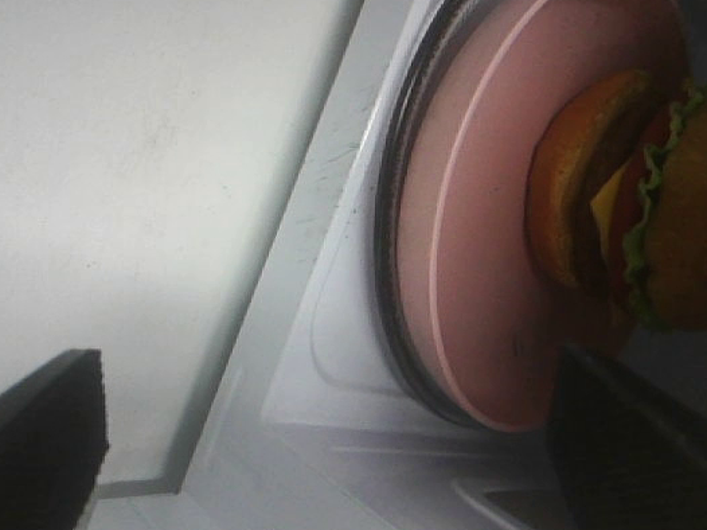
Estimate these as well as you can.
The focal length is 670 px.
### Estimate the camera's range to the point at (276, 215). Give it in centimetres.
29.0 centimeters

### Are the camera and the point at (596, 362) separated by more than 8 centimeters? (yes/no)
Yes

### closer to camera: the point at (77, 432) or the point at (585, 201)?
The point at (77, 432)

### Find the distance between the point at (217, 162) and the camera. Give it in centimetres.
26.2 centimeters

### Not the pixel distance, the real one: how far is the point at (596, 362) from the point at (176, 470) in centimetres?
22.2 centimeters

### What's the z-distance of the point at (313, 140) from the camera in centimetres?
26.9 centimeters

